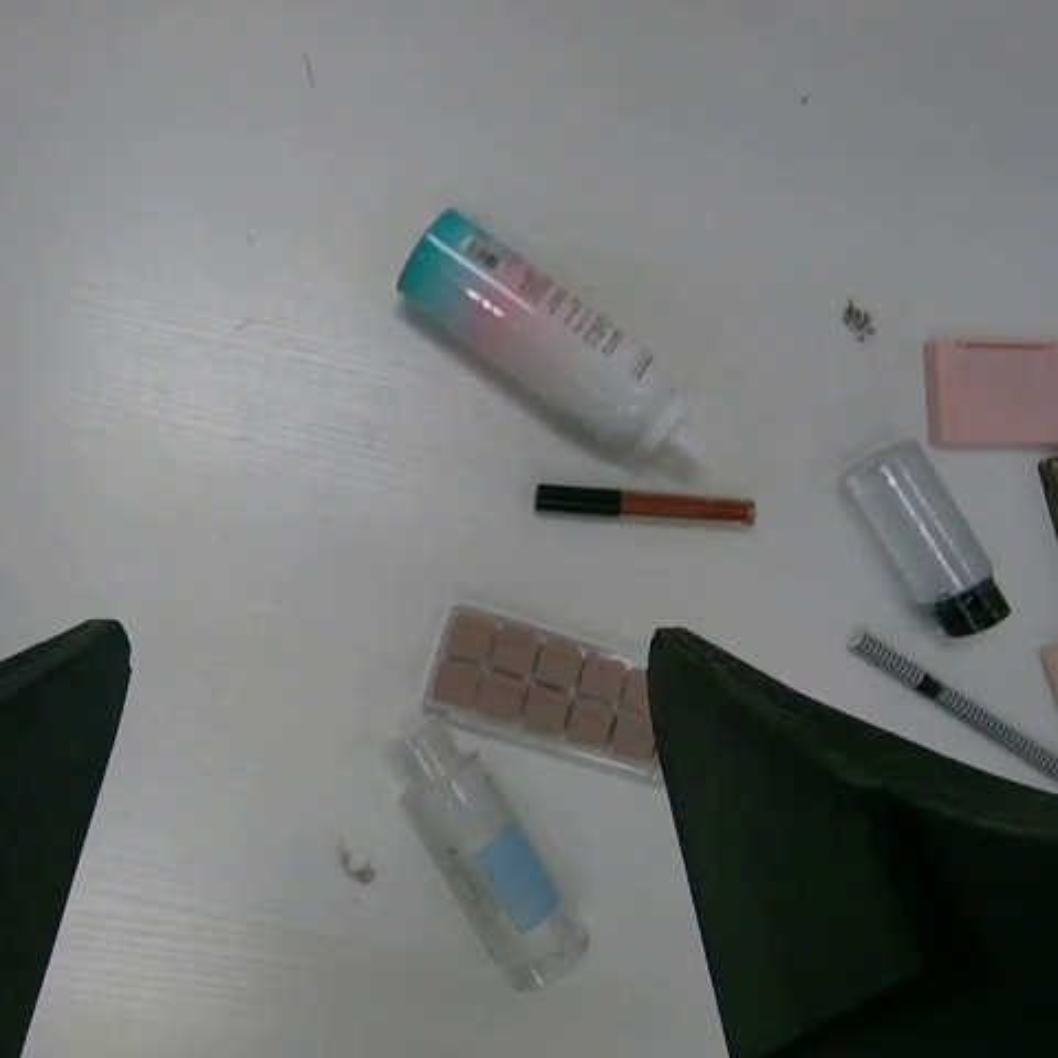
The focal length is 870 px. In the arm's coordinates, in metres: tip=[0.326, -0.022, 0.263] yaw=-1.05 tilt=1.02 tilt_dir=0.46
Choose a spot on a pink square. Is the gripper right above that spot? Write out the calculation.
Pink square: pixel (999, 391)
Spot straight below the gripper: (352, 651)
Error right in the image ≈ 0.313 m
Error up in the image ≈ 0.128 m
Image right, in the arm's axes = (cos(yaw), sin(yaw)) = (cos(-1.05), sin(-1.05)) = (0.498, -0.867)
Image up, in the arm's axes = (-sin(yaw), cos(yaw)) = (0.867, 0.498)
Move = error right · image right + error up · image up = 0.313 · (0.498, -0.867) + 0.128 · (0.867, 0.498) = (0.267, -0.208) m
Target = tip + move = (0.326, -0.022) + (0.267, -0.208) = (0.593, -0.230) m
Length of the move = √(0.267² + (-0.208)²) = 0.338 m
Lined up (within 0.02 m)? 0.338 ≥ 0.02, so no
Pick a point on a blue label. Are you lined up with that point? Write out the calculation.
Blue label: pixel (514, 871)
Spot straight below the gripper: (352, 651)
Error right in the image ≈ 0.067 m
Error up in the image ≈ -0.089 m
Image right, in the arm's axes = (cos(yaw), sin(yaw)) = (cos(-1.05), sin(-1.05)) = (0.498, -0.867)
Image up, in the arm's axes = (-sin(yaw), cos(yaw)) = (0.867, 0.498)
Move = error right · image right + error up · image up = 0.067 · (0.498, -0.867) + (-0.089) · (0.867, 0.498) = (-0.044, -0.102) m
Target = tip + move = (0.326, -0.022) + (-0.044, -0.102) = (0.282, -0.124) m
Length of the move = √((-0.044)² + (-0.102)²) = 0.111 m
Lined up (within 0.02 m)? 0.111 ≥ 0.02, so no
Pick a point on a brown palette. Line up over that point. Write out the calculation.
Brown palette: pixel (538, 688)
Spot straight below the gripper: (352, 651)
Error right in the image ≈ 0.083 m
Error up in the image ≈ -0.016 m
Image right, in the arm's axes = (cos(yaw), sin(yaw)) = (cos(-1.05), sin(-1.05)) = (0.498, -0.867)
Image up, in the arm's axes = (-sin(yaw), cos(yaw)) = (0.867, 0.498)
Move = error right · image right + error up · image up = 0.083 · (0.498, -0.867) + (-0.016) · (0.867, 0.498) = (0.027, -0.080) m
Target = tip + move = (0.326, -0.022) + (0.027, -0.080) = (0.353, -0.102) m
Length of the move = √(0.027² + (-0.080)²) = 0.084 m
Lined up already (within 0.02 m)? 0.084 ≥ 0.02, so no
